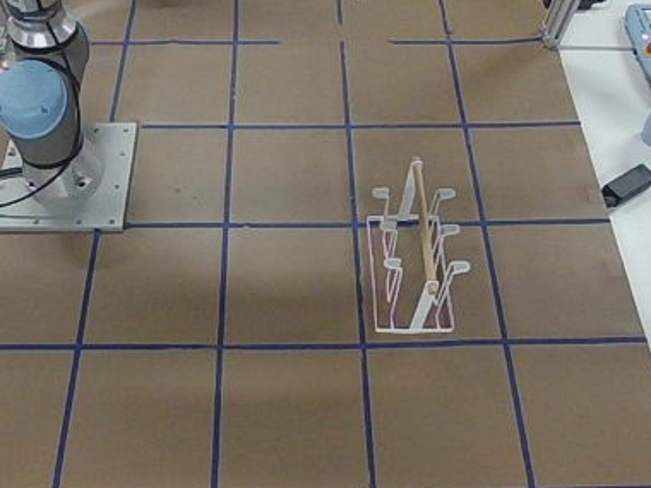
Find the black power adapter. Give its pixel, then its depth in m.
(614, 190), 1.274 m
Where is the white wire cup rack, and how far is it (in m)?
(415, 283), 1.118 m
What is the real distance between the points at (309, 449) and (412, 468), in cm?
15.9
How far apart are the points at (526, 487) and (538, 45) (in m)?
0.95
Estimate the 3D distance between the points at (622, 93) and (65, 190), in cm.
123.8
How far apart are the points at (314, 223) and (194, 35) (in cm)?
56.9
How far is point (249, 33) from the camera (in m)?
1.44
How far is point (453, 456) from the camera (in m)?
0.97
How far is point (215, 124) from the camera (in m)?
1.30
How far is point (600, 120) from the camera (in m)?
1.40
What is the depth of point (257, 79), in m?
1.36
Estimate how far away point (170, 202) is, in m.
1.21
